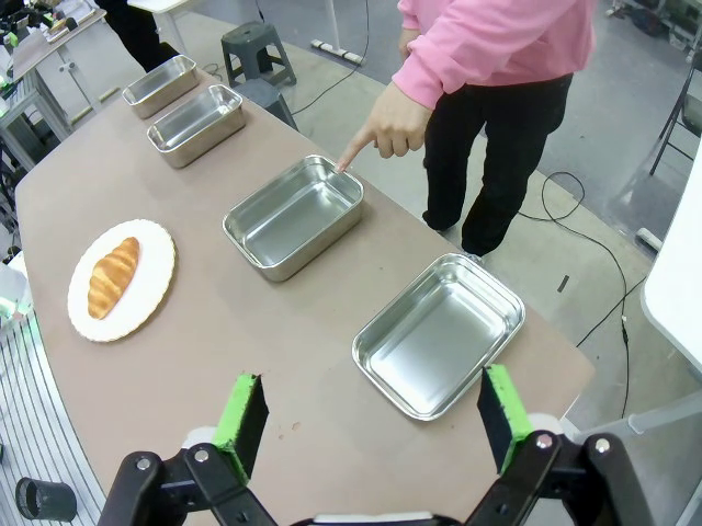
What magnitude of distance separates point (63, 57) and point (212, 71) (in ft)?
4.788

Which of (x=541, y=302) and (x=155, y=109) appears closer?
(x=155, y=109)

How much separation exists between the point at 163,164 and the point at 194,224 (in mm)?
196

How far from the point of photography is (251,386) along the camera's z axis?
13.7cm

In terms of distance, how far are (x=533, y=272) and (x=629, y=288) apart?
0.456 meters

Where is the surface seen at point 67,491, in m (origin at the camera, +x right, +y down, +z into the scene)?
(-0.538, 0.417, 0.520)

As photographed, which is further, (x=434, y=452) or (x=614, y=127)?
(x=614, y=127)

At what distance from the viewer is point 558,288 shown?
4.701 ft

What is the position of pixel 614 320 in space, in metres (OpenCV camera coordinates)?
(1.052, 0.198, 1.330)

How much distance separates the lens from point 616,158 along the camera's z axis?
172.9 cm

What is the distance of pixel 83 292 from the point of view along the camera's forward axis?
1.851ft

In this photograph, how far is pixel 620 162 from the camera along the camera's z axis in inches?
67.42

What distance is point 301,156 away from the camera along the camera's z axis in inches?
26.02

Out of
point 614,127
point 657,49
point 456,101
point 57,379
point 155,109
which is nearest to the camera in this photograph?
point 57,379

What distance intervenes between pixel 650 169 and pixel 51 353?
252.6cm

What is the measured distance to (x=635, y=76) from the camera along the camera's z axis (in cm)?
207.1

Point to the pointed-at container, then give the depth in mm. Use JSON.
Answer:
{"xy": [319, 247], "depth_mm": 533}

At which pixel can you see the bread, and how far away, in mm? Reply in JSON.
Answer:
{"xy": [113, 277], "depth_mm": 535}

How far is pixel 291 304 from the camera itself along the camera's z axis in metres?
0.524
